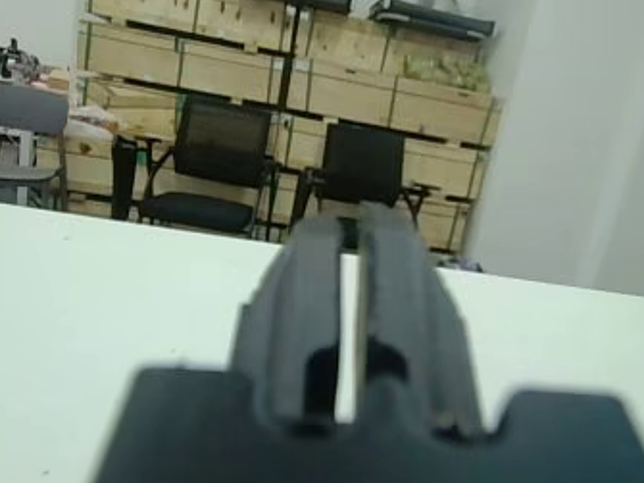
[request] nearer the camera? point (222, 120) or point (162, 253)
[reply] point (162, 253)
[request] Depth of point (112, 174) from the viewer?
[reply] approx. 2.51 m
[request] For this image, determine the depth of point (491, 204).
[reply] approx. 2.68 m
[request] How far would I have to move to get from point (297, 185) to point (589, 122) in a straight line?
[reply] approx. 1.38 m
[request] Straight-line distance, point (222, 120) to point (162, 253)?
[reply] approx. 2.01 m
[request] What's the as-the-crow-flies distance from point (270, 0) to point (112, 174)?
[reply] approx. 1.06 m
[request] what depth is point (270, 0) at
[reply] approx. 2.67 m
